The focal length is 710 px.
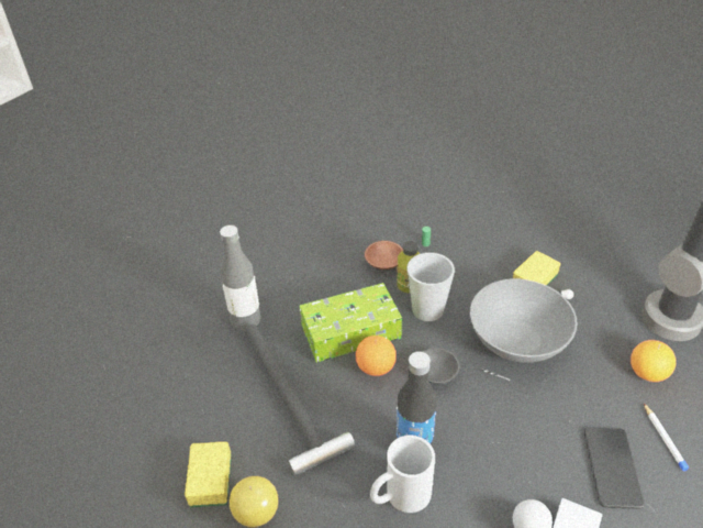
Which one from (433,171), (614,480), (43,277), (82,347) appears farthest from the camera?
(433,171)

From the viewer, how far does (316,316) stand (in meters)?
1.332

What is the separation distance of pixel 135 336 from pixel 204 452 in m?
0.342

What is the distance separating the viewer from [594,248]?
1535 mm

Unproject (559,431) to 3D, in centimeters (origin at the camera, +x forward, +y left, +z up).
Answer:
(120.7, -35.4, -28.5)

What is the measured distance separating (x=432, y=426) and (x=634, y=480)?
334 millimetres

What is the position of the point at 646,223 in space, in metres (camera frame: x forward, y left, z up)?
(1.588, -0.660, 0.090)

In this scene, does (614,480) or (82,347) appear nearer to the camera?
(614,480)

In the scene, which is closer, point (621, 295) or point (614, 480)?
point (614, 480)

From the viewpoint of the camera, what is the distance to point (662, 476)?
1.141 m

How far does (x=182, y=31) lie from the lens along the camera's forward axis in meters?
2.346

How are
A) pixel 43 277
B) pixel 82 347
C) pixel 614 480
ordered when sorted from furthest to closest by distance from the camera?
pixel 43 277 → pixel 82 347 → pixel 614 480

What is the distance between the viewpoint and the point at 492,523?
1.093m

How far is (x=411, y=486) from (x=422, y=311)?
1.323 ft

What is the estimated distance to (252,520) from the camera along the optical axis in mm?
1061

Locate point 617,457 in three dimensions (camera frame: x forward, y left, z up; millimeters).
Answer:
(1160, -435, -315)

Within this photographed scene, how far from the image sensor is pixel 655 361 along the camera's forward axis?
1.234 m

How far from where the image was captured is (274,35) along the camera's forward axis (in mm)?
2306

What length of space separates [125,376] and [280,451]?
34.0cm

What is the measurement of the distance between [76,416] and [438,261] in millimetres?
720

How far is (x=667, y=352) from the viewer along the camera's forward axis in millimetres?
1241

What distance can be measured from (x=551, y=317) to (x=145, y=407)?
0.773m

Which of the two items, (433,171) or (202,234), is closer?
(202,234)
